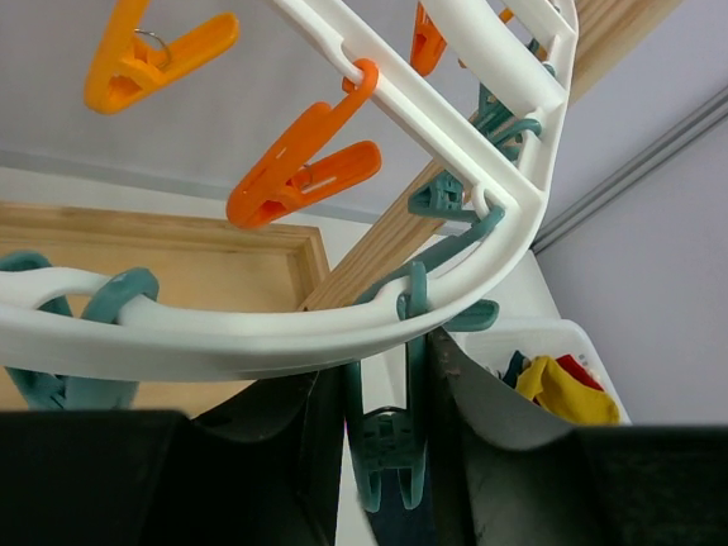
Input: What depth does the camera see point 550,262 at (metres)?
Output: 0.982 m
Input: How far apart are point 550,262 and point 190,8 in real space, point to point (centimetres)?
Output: 78.3 cm
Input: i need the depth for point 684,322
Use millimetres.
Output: 762 mm
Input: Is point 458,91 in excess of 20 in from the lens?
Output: Yes
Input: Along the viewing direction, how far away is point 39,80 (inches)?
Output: 19.3 in
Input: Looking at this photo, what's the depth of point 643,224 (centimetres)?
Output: 82.7 cm
